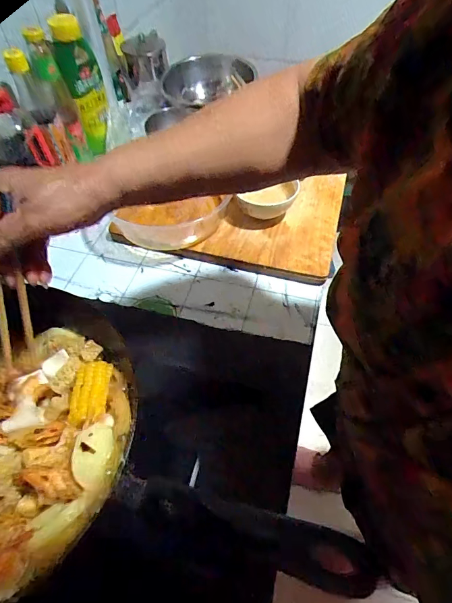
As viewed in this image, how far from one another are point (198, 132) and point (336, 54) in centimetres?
13.0

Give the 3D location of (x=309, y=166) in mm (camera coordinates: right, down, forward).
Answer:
(81, -132, 381)

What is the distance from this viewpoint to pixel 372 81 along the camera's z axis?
26.3cm

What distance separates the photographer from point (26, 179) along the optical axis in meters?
0.316

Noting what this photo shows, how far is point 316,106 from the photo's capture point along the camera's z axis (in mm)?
328

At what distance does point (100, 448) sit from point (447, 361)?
0.287 meters

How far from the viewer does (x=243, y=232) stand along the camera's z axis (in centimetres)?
68.9

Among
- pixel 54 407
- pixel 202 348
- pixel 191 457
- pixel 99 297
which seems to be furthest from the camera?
pixel 99 297

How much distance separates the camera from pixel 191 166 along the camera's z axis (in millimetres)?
357

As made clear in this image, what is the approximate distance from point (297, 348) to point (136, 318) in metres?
0.249

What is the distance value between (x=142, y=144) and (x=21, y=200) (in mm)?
113

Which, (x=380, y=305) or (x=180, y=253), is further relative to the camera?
(x=180, y=253)

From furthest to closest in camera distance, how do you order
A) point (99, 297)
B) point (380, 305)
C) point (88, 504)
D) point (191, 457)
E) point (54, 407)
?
1. point (99, 297)
2. point (191, 457)
3. point (54, 407)
4. point (88, 504)
5. point (380, 305)

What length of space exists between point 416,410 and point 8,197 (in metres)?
0.334

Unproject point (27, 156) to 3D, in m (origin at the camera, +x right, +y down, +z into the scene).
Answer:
(-0.341, -0.249, 0.670)

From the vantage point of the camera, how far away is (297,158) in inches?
14.45

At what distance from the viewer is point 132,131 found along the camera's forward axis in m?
0.861

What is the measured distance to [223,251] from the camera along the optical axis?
66.1cm

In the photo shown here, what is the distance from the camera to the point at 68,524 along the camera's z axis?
0.326m

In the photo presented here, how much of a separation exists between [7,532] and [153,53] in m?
0.894

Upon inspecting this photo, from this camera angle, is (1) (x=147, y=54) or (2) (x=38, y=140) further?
(1) (x=147, y=54)

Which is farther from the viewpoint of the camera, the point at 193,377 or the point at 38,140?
the point at 38,140

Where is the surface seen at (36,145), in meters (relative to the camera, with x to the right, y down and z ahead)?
(-0.318, -0.262, 0.655)
